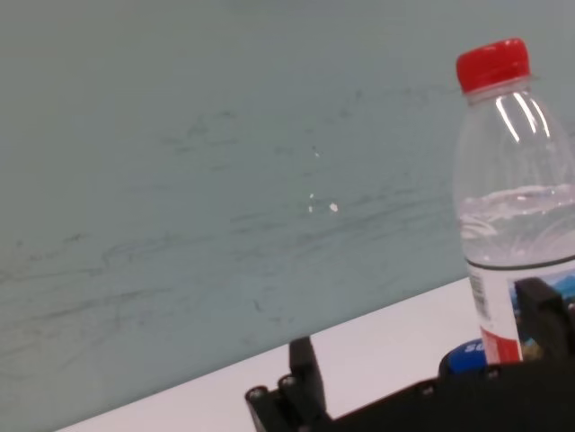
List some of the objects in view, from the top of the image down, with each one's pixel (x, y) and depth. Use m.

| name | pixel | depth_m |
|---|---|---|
| clear plastic water bottle | [514, 177] | 0.248 |
| blue round object | [470, 355] | 0.360 |

